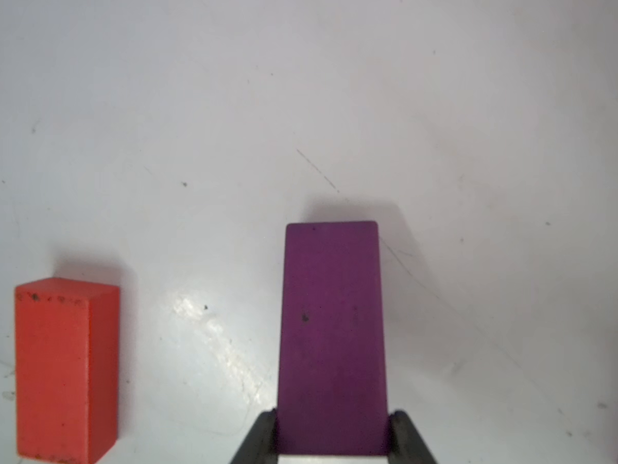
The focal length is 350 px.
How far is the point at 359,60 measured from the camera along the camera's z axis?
112 mm

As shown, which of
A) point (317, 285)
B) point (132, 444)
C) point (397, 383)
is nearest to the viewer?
point (317, 285)

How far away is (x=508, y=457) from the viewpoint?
116 millimetres

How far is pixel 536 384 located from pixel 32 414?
17.6 centimetres

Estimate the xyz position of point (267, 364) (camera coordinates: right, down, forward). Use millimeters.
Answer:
(-15, 45, 128)

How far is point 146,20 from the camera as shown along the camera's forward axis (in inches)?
4.81

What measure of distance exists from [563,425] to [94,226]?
179 mm

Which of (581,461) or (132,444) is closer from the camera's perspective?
(581,461)

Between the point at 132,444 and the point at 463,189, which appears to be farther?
the point at 132,444

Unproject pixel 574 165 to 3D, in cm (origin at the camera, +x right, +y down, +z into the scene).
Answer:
(8.4, -1.9, 10.4)

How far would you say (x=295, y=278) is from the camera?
9.5cm

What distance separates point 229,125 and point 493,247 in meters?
0.096

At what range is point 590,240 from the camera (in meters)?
0.105

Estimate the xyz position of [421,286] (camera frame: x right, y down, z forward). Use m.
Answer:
(0.039, 0.017, 0.116)

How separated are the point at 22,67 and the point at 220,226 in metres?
0.089

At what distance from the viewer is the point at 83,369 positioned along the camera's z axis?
4.84 inches

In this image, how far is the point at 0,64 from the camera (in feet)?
0.437

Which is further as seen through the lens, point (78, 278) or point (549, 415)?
point (78, 278)

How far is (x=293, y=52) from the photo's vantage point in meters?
0.115

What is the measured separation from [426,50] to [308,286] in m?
0.078

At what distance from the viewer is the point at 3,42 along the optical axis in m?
0.132

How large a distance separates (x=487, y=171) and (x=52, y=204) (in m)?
0.156

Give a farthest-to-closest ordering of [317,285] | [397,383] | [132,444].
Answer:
1. [132,444]
2. [397,383]
3. [317,285]
